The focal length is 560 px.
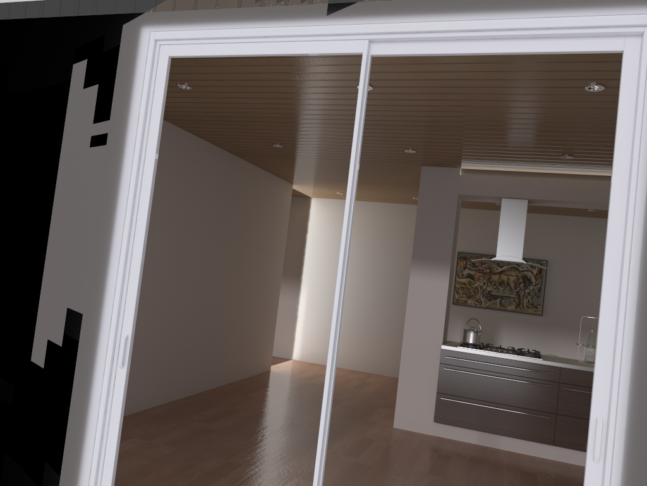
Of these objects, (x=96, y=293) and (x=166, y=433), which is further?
(x=166, y=433)

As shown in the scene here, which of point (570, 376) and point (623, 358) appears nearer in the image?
point (623, 358)

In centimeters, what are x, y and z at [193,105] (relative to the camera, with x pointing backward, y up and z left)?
(-456, 111, 106)

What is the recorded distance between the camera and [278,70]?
3.51 m

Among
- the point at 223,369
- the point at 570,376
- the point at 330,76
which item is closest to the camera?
the point at 330,76

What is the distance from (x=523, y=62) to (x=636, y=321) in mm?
1533

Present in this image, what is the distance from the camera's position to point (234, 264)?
264 inches

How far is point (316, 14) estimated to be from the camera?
2.57 meters

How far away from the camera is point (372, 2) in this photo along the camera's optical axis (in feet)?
8.17

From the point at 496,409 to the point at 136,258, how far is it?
3885 mm

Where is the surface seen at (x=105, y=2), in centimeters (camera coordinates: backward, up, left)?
(-297, 127, 115)

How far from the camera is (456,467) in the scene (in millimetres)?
4679

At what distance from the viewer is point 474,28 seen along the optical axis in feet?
7.67

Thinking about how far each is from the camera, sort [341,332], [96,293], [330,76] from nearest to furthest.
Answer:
[96,293], [330,76], [341,332]

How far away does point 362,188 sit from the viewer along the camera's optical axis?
7.76m

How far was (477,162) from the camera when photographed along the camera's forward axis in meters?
5.37

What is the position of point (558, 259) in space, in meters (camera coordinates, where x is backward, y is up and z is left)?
(-8.07, -0.24, -3.38)

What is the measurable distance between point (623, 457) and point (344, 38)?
203 cm

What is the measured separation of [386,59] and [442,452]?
3571mm

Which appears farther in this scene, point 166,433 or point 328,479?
point 166,433

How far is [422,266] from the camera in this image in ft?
18.9

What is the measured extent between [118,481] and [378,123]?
315 centimetres

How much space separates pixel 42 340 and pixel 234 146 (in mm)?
3452
